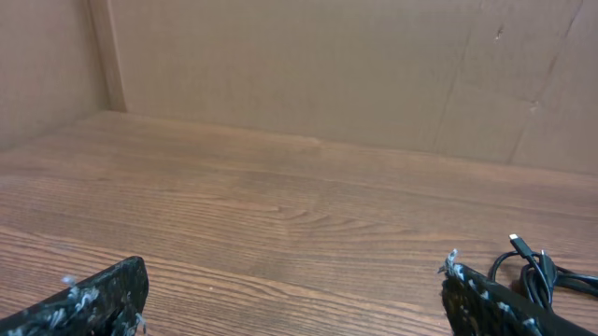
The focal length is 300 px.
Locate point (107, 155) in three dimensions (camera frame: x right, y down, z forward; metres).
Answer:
(-0.326, -0.022, 0.512)

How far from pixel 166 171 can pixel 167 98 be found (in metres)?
0.252

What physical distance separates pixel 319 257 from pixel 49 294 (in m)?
0.259

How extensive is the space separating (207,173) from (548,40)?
1.936ft

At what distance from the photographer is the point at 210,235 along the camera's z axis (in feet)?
1.171

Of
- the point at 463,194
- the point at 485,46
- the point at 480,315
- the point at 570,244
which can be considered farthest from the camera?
the point at 485,46

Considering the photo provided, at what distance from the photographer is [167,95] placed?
656 mm

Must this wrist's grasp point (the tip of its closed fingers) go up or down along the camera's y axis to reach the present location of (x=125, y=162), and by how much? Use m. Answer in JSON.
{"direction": "up", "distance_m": 0.043}

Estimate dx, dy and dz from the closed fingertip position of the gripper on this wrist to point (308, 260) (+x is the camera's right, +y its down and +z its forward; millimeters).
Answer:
(11, 68, 238)

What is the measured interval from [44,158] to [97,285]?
21.91 inches

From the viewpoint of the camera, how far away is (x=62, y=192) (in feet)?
1.348

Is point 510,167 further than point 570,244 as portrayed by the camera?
Yes

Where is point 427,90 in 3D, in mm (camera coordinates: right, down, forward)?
(234, -144, 556)

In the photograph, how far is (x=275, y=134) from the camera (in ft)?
2.072

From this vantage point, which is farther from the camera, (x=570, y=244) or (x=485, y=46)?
(x=485, y=46)

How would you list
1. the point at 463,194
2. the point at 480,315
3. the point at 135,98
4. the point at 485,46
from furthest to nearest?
the point at 135,98 > the point at 485,46 > the point at 463,194 > the point at 480,315

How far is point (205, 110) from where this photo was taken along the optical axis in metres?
0.656

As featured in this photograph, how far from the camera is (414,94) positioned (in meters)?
0.564

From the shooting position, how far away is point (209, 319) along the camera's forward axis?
0.870ft

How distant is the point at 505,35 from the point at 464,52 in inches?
2.52

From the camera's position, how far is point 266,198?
17.00 inches

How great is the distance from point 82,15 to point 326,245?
678 millimetres

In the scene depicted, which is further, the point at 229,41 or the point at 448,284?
the point at 229,41

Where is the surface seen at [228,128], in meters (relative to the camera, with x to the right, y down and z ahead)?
(-0.153, -0.086, 0.651)

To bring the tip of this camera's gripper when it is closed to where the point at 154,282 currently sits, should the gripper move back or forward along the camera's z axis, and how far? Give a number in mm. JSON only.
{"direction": "forward", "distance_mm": 200}

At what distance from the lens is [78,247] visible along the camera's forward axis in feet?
1.070

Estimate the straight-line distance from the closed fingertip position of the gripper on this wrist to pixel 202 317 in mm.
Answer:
215
